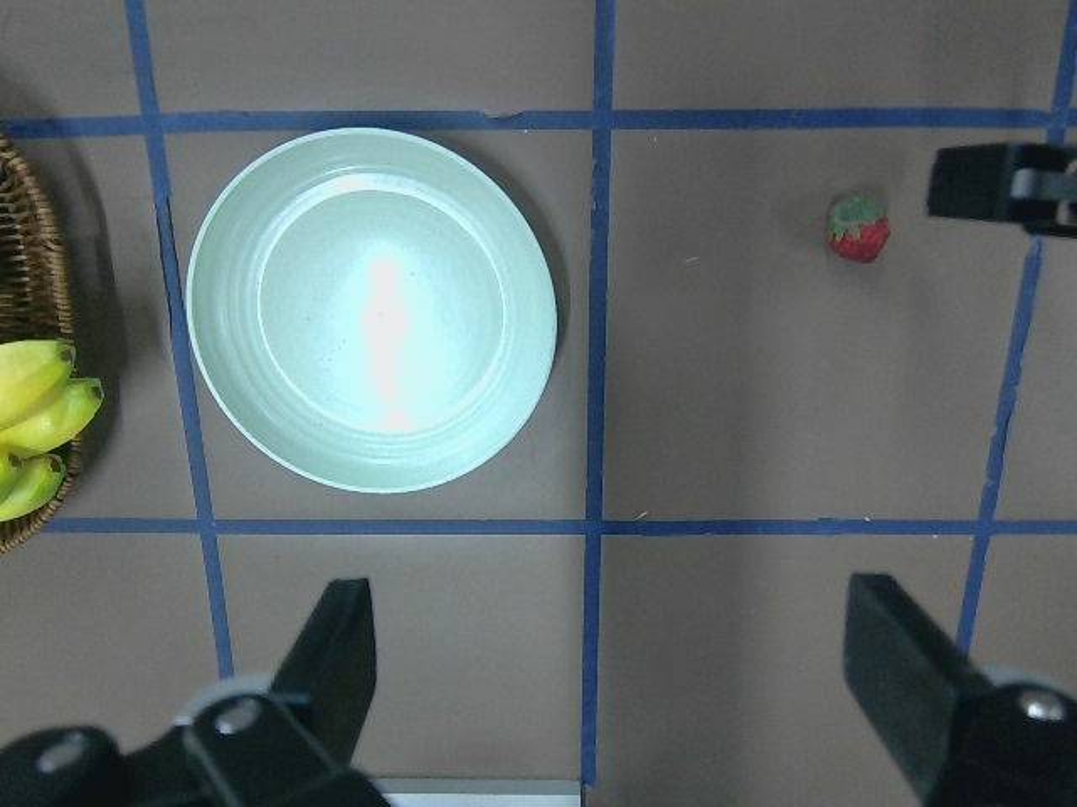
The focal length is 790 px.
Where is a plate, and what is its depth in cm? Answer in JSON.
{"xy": [372, 310], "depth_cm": 43.9}
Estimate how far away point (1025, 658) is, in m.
0.513
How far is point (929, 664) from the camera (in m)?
0.112
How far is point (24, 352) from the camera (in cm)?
36.2
